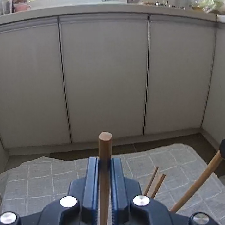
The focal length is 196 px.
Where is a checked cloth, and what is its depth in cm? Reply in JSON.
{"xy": [37, 184], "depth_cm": 46.9}
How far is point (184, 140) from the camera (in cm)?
111.6
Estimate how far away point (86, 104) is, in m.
0.910
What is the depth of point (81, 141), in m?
1.004
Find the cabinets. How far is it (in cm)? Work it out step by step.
Position in the image: (103, 80)
Endpoints: (63, 81), (146, 78)
Size in the image = √((146 - 63)² + (81 - 78)²) = 83 px
Real size ≈ 38.3 cm
Depth = focal length · real size / size in the image = 196 · 38.3 / 83 = 90.4 cm
